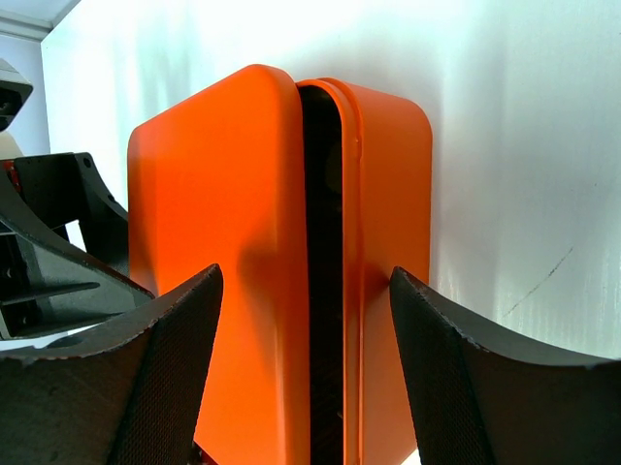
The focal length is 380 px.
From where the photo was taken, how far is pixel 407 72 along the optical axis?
0.17m

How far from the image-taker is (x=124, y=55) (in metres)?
0.39

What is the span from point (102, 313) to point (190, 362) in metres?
0.14

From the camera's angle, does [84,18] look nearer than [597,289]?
No

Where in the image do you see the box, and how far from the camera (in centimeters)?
[393, 223], 14.5 centimeters

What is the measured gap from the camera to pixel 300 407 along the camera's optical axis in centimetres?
14.4

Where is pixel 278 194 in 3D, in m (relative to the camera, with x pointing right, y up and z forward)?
(-0.012, 0.013, 0.134)

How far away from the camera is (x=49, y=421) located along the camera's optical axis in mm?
56

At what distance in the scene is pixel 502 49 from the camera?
0.14 meters

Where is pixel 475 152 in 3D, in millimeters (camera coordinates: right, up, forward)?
(68, 33, 156)

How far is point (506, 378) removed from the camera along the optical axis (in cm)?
6.1

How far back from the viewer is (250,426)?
15.9 cm

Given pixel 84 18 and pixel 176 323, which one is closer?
pixel 176 323

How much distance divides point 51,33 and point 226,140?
0.62 m

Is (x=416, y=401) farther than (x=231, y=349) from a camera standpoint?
No

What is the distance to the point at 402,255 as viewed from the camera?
0.15 metres

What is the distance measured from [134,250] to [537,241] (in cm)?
22.5

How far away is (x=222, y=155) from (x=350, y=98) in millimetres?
59
